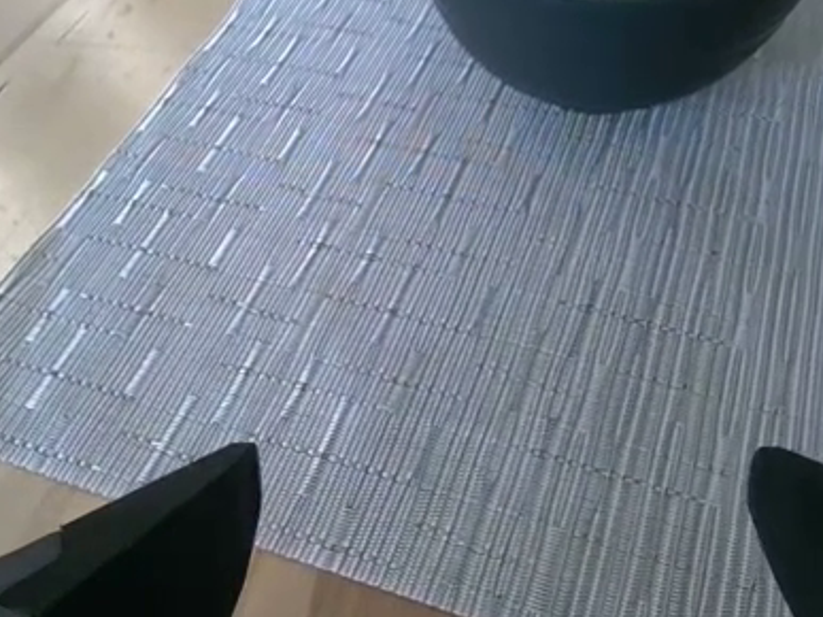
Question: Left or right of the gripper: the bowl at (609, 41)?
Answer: right

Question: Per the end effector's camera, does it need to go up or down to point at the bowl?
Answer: up

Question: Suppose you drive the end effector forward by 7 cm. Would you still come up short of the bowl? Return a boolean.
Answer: true

